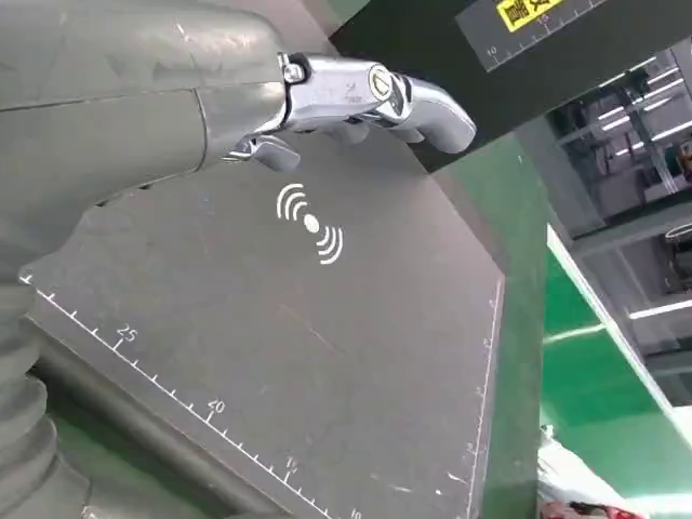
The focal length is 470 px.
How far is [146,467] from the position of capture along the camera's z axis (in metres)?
0.182

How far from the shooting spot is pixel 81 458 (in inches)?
6.60

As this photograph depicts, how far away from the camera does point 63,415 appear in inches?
6.61

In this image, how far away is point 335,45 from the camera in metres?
0.385
